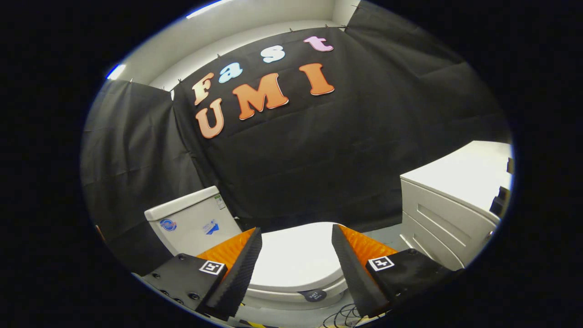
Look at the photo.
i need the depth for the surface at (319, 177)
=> The camera is 112.1 cm from the surface at (319, 177).
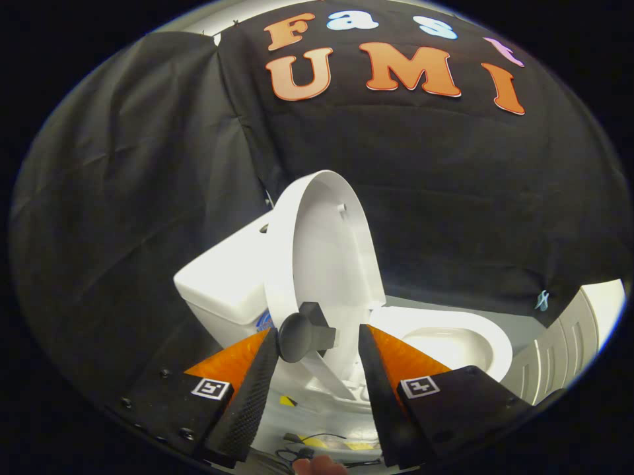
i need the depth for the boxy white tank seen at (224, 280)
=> The camera is 21.5 cm from the boxy white tank seen at (224, 280).
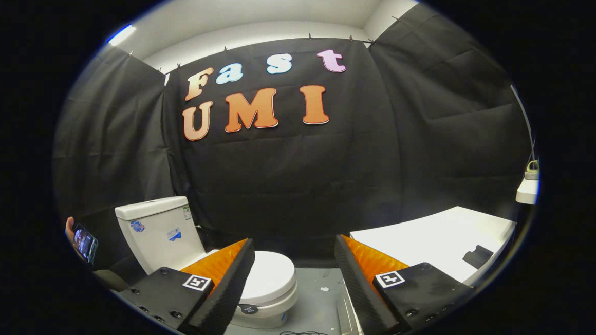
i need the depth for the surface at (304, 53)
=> The camera is 103.9 cm from the surface at (304, 53).
